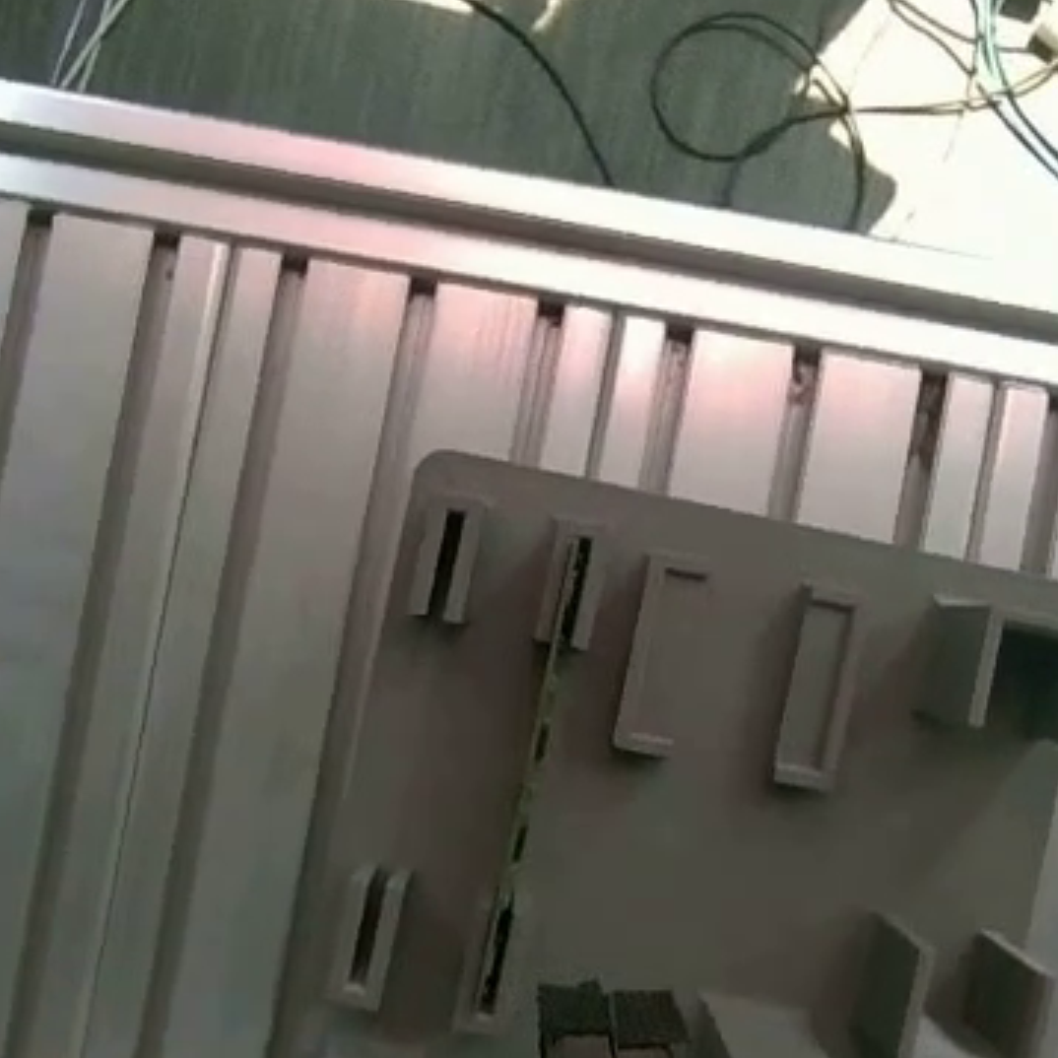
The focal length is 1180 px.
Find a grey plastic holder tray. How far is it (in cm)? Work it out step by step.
Location: (811, 731)
Opposite edges: (347, 788), (1021, 931)
Span in the image = sqrt((1021 - 347)^2 + (931 - 788)^2) = 689 px
Real span: about 20.5 cm
Depth = focal length * real span / span in the image = 1180 * 20.5 / 689 = 35.1 cm
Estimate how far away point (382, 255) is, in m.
0.358
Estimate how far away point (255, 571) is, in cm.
35.6
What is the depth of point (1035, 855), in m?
0.347
